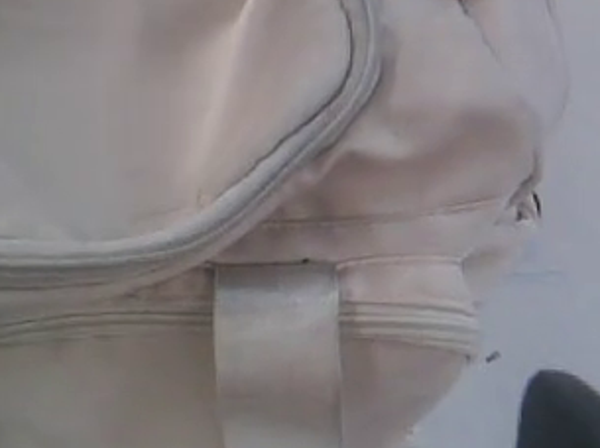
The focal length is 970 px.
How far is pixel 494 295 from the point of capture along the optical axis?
0.45m

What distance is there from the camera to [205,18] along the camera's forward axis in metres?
0.42

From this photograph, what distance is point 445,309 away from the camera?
271mm

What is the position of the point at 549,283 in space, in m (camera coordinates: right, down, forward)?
(0.115, 0.027, 0.455)

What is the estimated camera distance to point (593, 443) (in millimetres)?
100

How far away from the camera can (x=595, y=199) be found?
481 mm

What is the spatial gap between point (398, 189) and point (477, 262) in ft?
0.11

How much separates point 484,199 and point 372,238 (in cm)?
4.1

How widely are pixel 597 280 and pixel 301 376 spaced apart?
0.24m

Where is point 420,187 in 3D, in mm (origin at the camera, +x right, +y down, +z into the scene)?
(36, -11, 291)

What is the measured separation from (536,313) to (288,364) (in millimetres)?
217

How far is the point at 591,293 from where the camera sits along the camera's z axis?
453mm

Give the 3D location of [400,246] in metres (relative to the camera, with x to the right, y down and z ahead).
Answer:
(0.029, 0.006, 0.281)

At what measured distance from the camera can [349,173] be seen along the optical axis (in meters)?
0.28

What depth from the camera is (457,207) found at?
0.30 m

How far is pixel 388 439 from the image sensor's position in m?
0.28
